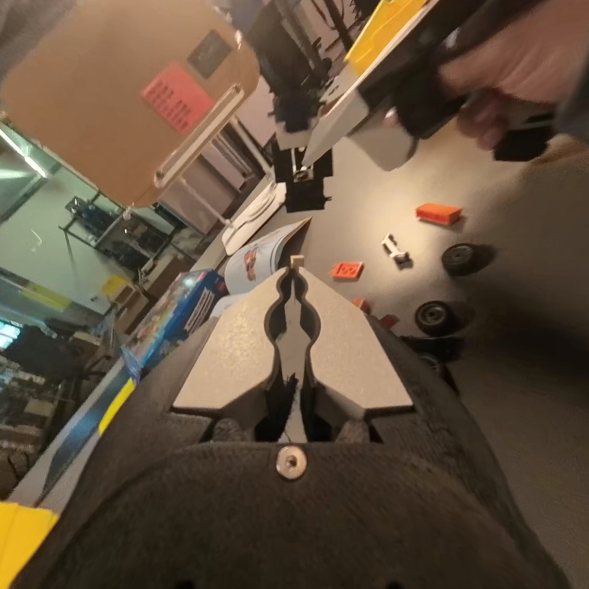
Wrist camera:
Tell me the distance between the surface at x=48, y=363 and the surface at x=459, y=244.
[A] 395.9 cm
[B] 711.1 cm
A
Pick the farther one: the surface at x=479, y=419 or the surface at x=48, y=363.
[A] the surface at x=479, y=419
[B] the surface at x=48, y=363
B
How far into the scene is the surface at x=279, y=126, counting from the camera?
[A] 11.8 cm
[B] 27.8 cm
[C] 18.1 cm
C
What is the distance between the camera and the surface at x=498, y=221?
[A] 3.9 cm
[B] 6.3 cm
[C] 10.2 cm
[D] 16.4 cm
D
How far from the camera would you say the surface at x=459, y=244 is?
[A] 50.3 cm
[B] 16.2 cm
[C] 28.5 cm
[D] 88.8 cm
B
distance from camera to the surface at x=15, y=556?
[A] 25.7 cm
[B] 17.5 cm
B
